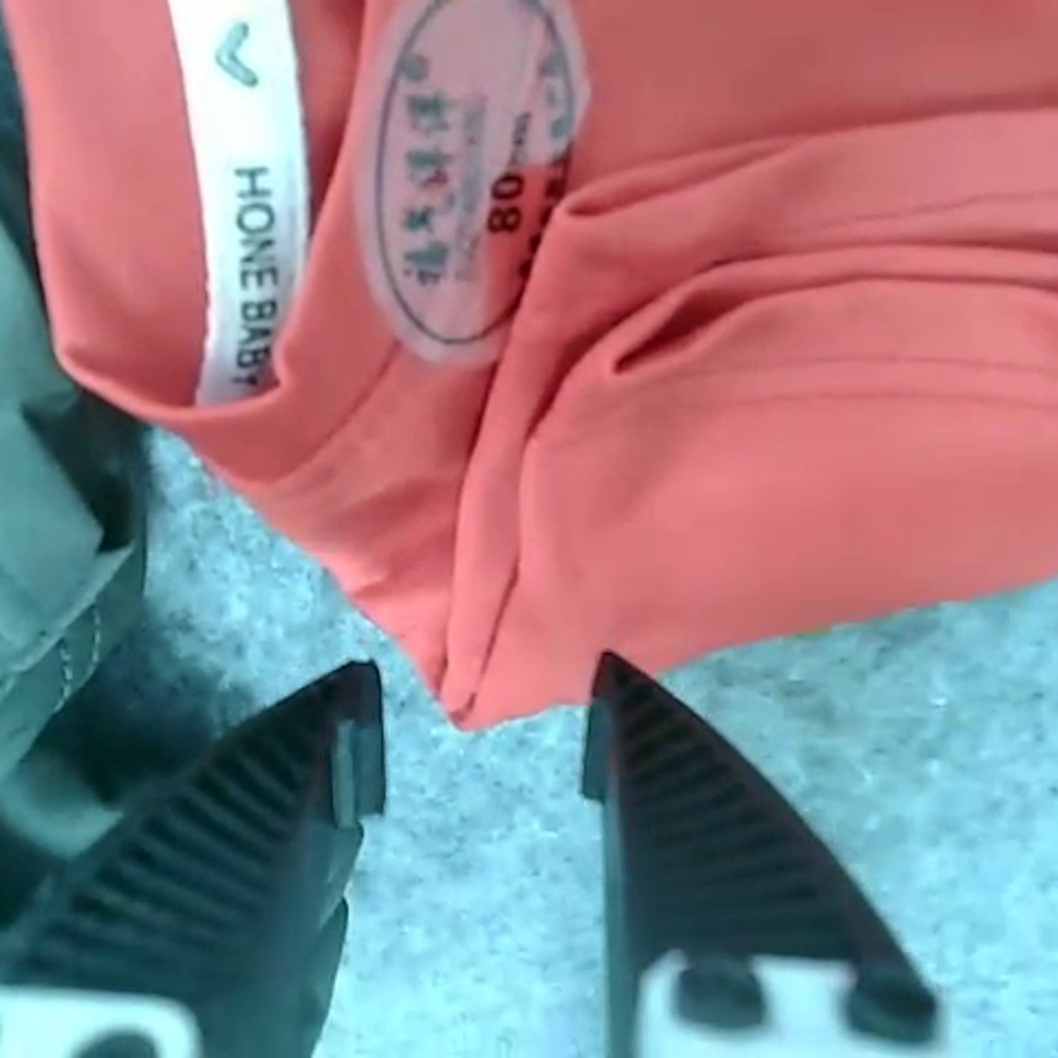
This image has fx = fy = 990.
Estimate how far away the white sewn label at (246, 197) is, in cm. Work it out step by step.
True span: about 1.0 cm
Edges: (202, 201), (310, 193)
Span in pixels = sqrt((310 - 202)^2 + (201 - 193)^2) = 108 px
Distance from the camera = focal length * true span / span in pixels = 990 * 1.0 / 108 = 9.2 cm
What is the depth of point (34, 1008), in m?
0.073
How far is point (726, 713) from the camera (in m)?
0.180
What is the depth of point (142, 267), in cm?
9.7
